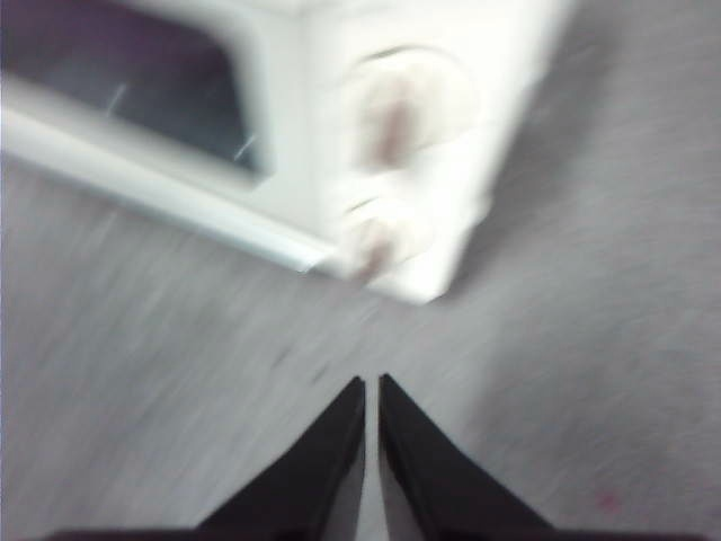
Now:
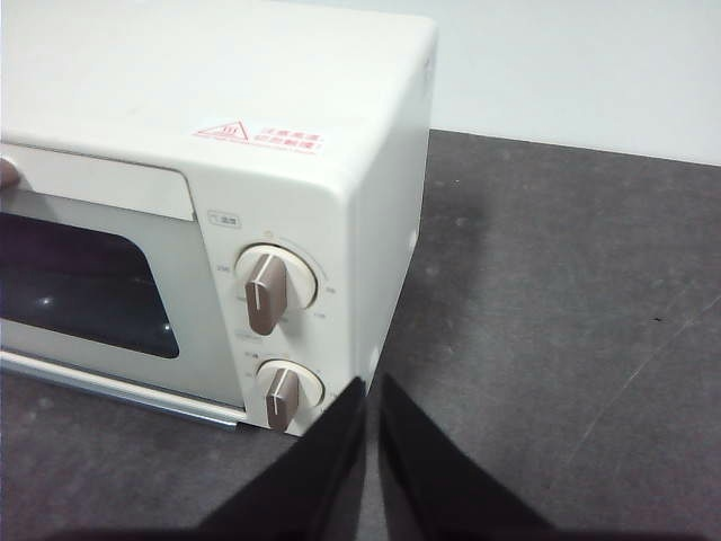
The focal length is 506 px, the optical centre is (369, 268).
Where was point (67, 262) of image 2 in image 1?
[141, 49]
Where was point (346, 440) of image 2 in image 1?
on the gripper
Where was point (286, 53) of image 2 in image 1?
out of view
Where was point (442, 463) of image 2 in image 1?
on the gripper
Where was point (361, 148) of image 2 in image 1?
out of view
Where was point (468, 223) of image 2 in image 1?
[590, 59]
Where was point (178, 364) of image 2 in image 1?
[261, 187]
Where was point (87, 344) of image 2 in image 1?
[162, 151]
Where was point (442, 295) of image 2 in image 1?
[547, 145]
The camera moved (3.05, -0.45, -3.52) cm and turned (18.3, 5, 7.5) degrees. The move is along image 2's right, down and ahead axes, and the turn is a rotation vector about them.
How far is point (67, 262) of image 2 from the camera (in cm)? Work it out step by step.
In image 1: (141, 49)
Lens distortion: small
Corrected for the turn = (141, 49) rotated by (-18.3, -5, -7.5) degrees = (89, 250)
Disparity in x = 89 − 67 = 22 px
Pixels from centre = 89 − 369 = -280 px
Depth = (focal length × move right − pixels from centre × move ahead) / disparity = (506 × 3.05 − (-280) × (-3.52)) / 22 = (1543.3 − 985.6) / 22 = 557.7 / 22 = 25.4 cm
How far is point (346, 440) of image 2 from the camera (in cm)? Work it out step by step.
In image 1: it moves with the camera, so can't triangulate
Depth ≈ 8.8 cm
